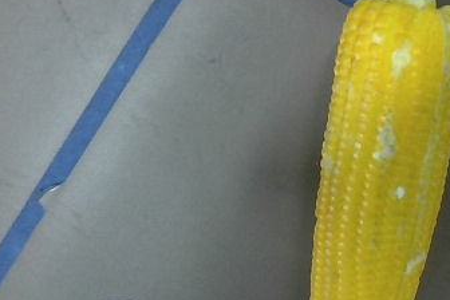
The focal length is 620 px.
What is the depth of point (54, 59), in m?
0.278
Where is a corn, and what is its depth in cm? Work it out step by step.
Location: (399, 70)
Endpoints: (318, 193), (437, 211)
Apparent size = √((437 − 318)² + (211 − 193)²) = 120 px
Real size ≈ 4.7 cm
Depth = focal length × real size / apparent size = 620 × 4.7 / 120 = 24.3 cm
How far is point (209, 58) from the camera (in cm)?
27.6
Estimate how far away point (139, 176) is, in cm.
28.5
